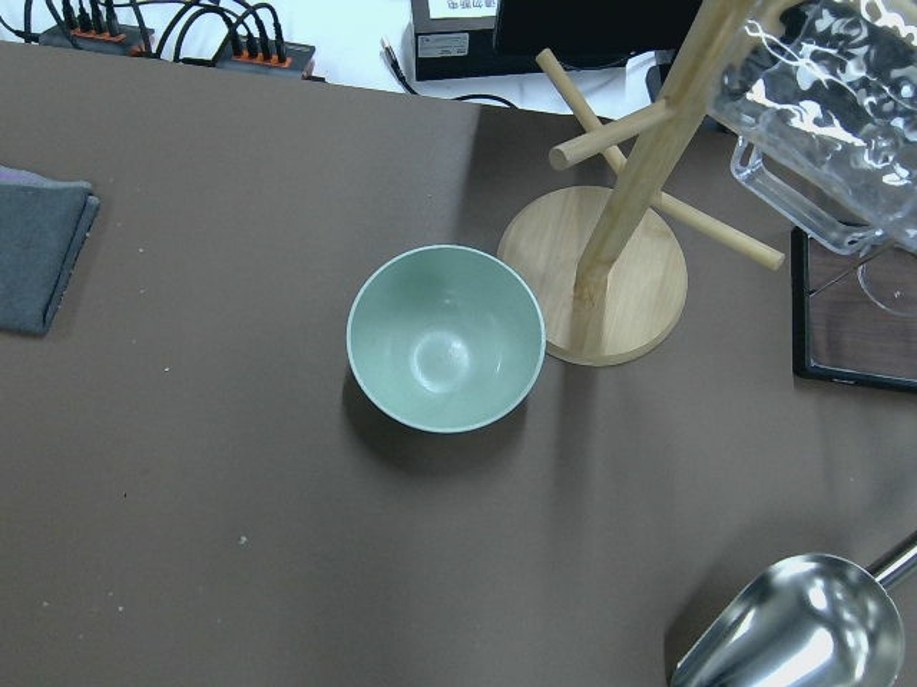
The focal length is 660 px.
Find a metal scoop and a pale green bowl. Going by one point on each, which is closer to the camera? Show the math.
Metal scoop: pixel (817, 621), depth: about 43.5 cm
Pale green bowl: pixel (444, 322), depth: about 49.7 cm
Comparison: 43.5 < 49.7
Closer: metal scoop
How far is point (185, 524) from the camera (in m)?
0.46
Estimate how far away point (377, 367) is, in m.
0.47
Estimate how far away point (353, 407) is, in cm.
48.7
